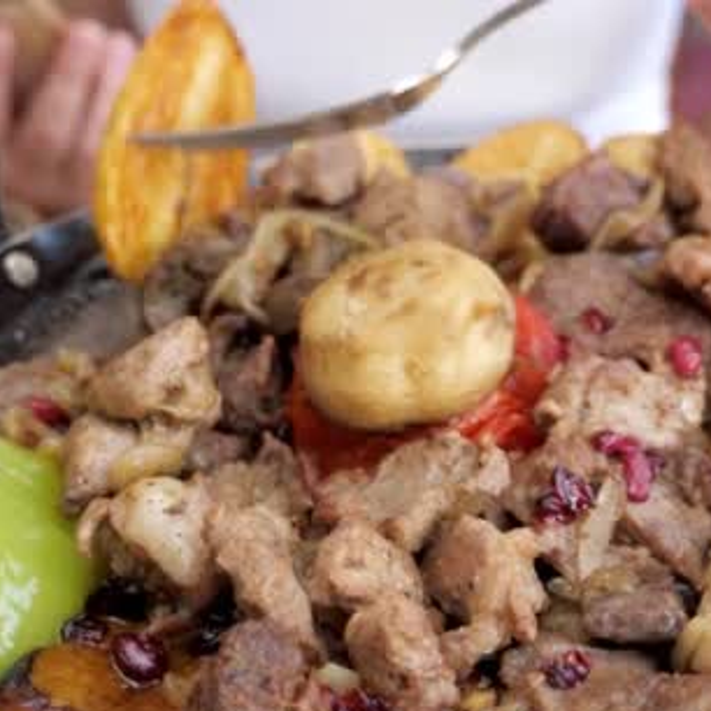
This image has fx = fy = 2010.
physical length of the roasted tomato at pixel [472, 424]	67 millimeters.
